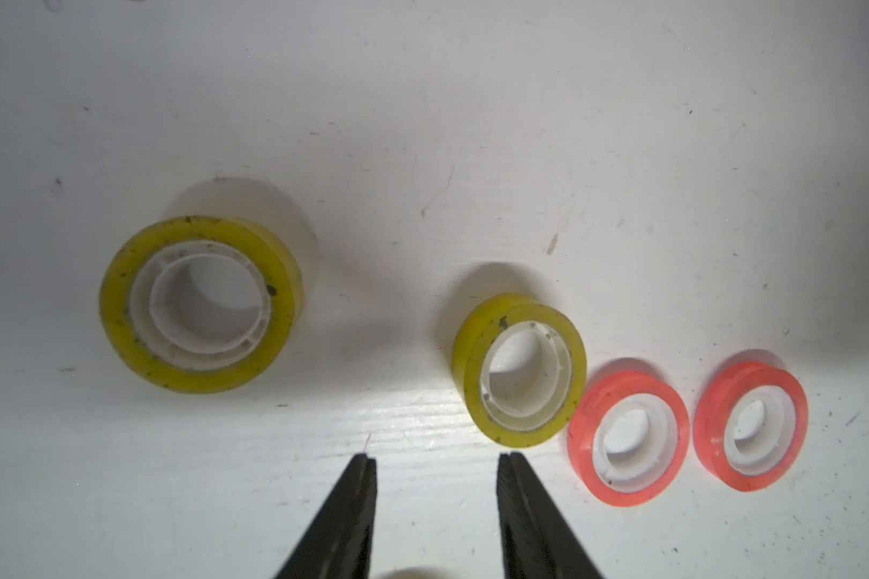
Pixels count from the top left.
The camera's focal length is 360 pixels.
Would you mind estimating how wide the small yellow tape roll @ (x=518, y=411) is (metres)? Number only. 0.048
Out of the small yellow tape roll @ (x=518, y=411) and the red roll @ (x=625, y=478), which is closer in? small yellow tape roll
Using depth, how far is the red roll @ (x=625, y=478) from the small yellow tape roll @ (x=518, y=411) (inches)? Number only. 2.5
